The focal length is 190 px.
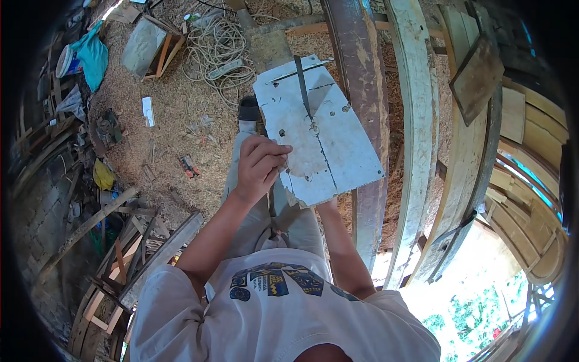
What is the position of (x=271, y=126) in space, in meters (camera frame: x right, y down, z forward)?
(-0.043, -0.122, 0.365)

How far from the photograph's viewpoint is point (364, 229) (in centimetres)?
70.0

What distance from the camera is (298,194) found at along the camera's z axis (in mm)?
328

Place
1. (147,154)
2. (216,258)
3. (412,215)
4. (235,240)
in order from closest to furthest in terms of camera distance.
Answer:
(216,258) → (235,240) → (412,215) → (147,154)

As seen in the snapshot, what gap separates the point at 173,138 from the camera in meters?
1.074

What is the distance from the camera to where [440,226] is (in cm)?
74.1

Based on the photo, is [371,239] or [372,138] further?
[371,239]

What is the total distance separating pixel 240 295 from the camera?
0.232 meters

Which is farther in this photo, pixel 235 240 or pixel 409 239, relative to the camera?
pixel 409 239

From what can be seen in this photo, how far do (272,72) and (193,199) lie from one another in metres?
1.299

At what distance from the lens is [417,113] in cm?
45.2

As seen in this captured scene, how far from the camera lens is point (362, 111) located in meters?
0.443

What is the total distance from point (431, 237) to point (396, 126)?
0.656 meters

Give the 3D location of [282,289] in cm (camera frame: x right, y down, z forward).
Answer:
(-1.4, 15.0, 24.1)

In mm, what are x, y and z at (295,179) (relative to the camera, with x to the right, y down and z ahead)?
(6, -12, 334)

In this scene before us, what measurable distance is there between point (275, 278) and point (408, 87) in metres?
0.599

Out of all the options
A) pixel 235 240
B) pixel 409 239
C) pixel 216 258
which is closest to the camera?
pixel 216 258

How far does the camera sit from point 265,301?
21.7cm

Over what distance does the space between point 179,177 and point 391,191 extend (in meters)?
1.530

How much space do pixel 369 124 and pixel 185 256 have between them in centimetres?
56.2

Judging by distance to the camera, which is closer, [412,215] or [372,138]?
[372,138]

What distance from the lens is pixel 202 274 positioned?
33.7 cm

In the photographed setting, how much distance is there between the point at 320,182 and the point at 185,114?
3.538 ft
